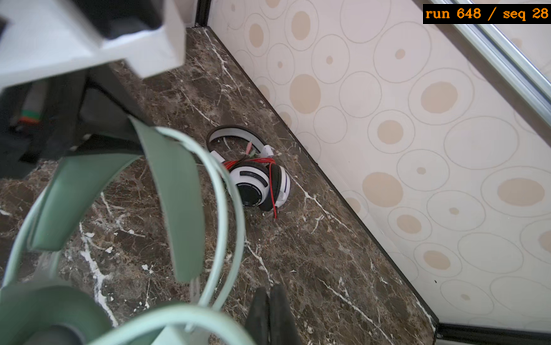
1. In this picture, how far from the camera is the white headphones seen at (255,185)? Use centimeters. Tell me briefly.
Roughly 42.4 cm.
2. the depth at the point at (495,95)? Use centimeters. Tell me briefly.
Maybe 38.0 cm.
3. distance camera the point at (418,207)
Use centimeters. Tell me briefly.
Around 55.1 cm.
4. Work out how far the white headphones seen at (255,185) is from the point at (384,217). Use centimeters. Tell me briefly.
Estimated: 42.4 cm.
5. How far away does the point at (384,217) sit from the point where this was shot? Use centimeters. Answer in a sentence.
The camera is 62.6 cm from the point at (384,217).
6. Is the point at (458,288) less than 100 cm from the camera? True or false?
True.
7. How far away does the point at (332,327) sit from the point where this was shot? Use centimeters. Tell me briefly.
Roughly 46.3 cm.
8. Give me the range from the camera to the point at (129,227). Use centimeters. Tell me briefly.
Looks like 37.1 cm.
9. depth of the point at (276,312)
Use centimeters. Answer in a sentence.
I'd say 7.3 cm.
